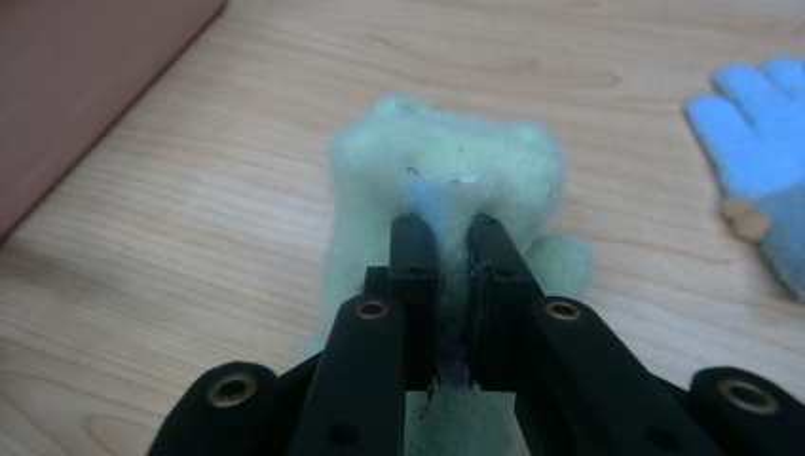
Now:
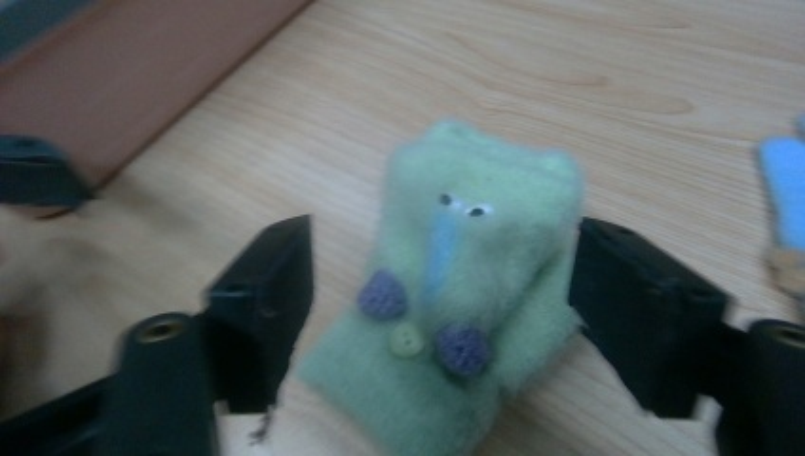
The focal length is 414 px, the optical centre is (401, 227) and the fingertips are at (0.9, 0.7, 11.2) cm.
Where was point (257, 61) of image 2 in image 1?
[163, 88]
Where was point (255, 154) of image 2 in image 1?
[178, 191]
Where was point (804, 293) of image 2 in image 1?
[760, 238]
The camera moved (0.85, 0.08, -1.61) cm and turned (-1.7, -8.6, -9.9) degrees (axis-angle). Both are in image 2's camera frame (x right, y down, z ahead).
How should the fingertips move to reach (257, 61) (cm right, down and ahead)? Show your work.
Match in image 1: (163, 88)
Lens distortion: small
Corrected for the turn = (163, 88) rotated by (1.7, 8.6, 9.9) degrees = (263, 52)
Shift in y = 52 - 61 = -9 px, too small to triangulate
Estimated depth ~ 26.2 cm
Right of the camera = (x - centre x) * depth / focal length = (257 - 401) * 26.2 / 414 = -9.1 cm
Down from the camera = (y - centre y) * depth / focal length = (61 - 227) * 26.2 / 414 = -10.5 cm
From the fingertips = (right, down, depth) - fingertips = (-9.1, -10.5, 26.2) - (0.9, 0.7, 11.2) = (-10.0, -11.2, 15.0) cm
Would closing now pinch that exact spot? no
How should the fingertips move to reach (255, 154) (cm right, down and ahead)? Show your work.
Match in image 1: (178, 191)
Lens distortion: small
Corrected for the turn = (178, 191) rotated by (1.7, 8.6, 9.9) degrees = (261, 151)
Shift in x = 261 - 255 = 6 px, too small to triangulate
Estimated depth ~ 22.2 cm
Right of the camera = (x - centre x) * depth / focal length = (255 - 401) * 22.2 / 414 = -7.8 cm
Down from the camera = (y - centre y) * depth / focal length = (154 - 227) * 22.2 / 414 = -3.9 cm
From the fingertips = (right, down, depth) - fingertips = (-7.8, -3.9, 22.2) - (0.9, 0.7, 11.2) = (-8.7, -4.6, 11.0) cm
Would closing now pinch that exact spot? no
